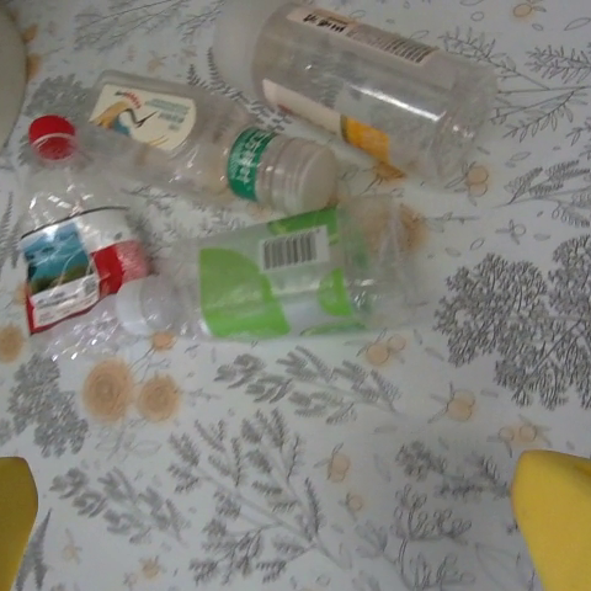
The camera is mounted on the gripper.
1. Which way should the gripper drift, left or right, to steer clear of the red-capped bottle at column 74, row 277?
Right
2. Is this statement true or false: the red-capped bottle at column 74, row 277 is not to the right of the white-and-green-labelled bottle at column 203, row 149?
True
